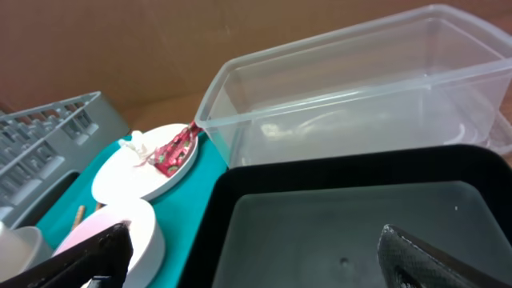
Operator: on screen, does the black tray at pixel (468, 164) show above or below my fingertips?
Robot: above
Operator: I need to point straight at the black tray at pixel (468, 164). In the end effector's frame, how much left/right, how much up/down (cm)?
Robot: 19.9 right; 4.7 down
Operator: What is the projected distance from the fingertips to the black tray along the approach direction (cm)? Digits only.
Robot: 14.0
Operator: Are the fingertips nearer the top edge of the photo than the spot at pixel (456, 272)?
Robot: yes
